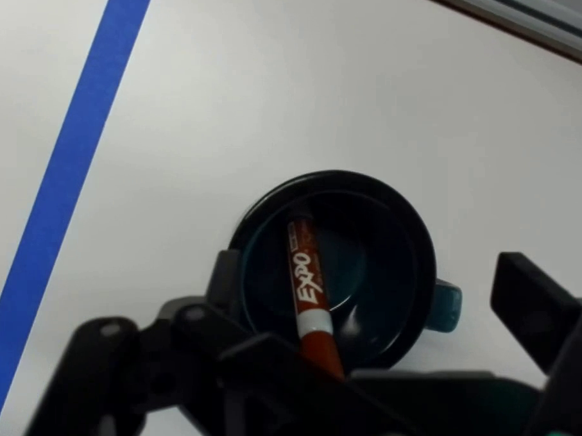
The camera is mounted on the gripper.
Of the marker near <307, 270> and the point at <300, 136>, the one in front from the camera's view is the marker near <307, 270>.
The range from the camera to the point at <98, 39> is 0.286 m.
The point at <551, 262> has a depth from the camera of 0.336 m.
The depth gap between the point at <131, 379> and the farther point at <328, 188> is 0.122 m.
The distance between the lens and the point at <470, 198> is 0.325 m.
